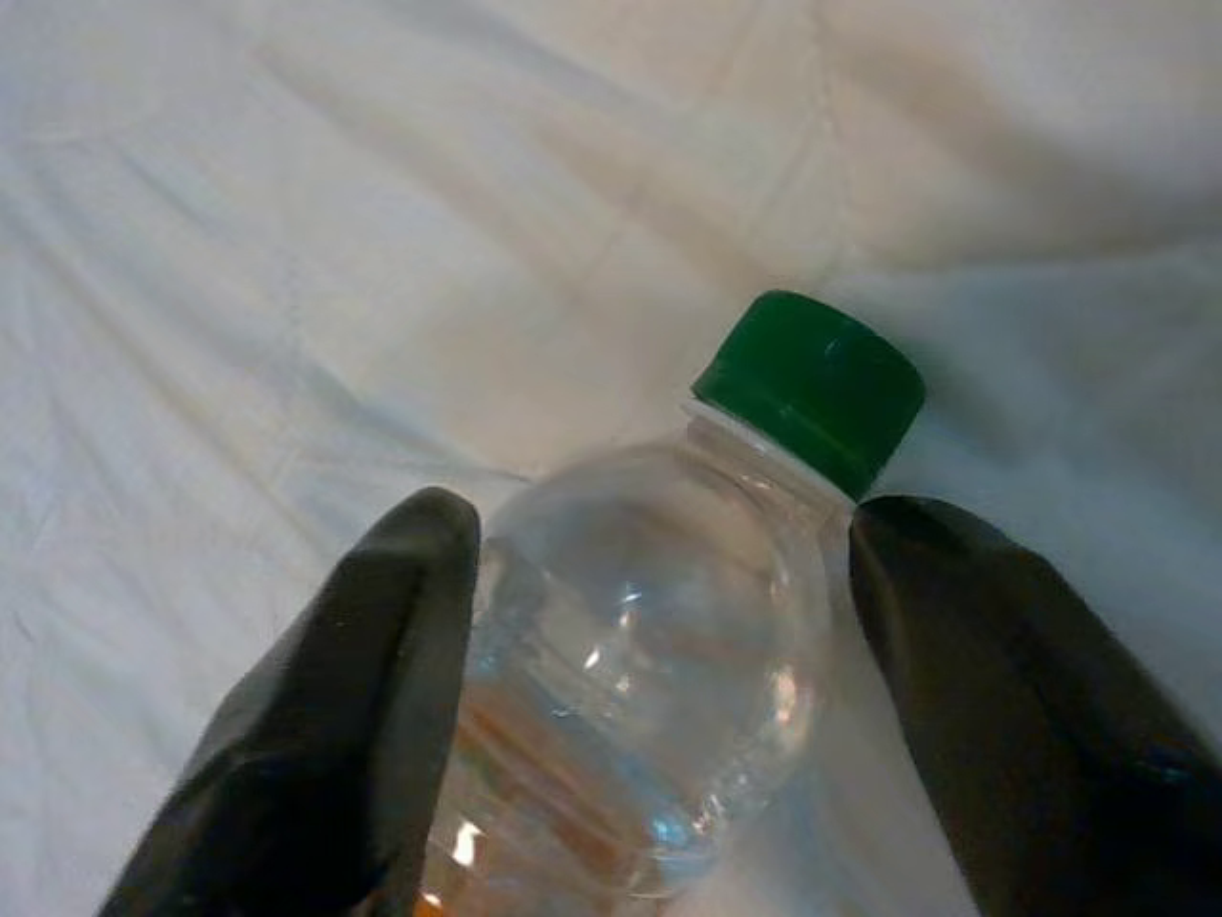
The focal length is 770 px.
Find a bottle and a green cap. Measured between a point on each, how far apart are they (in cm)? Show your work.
Bottle: at (650, 650), depth ≈ 10.3 cm
Green cap: at (812, 388), depth ≈ 9.3 cm
Offset across the image ≈ 3.9 cm
Depth offset = 10.3 - 9.3 = 1.0 cm
Straight-line distance = sqrt(offset across the image^2 + depth offset^2) = sqrt(3.9^2 + 1.0^2) = 4.0 cm
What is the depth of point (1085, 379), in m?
0.090
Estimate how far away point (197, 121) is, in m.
0.168
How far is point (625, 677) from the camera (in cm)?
10.2
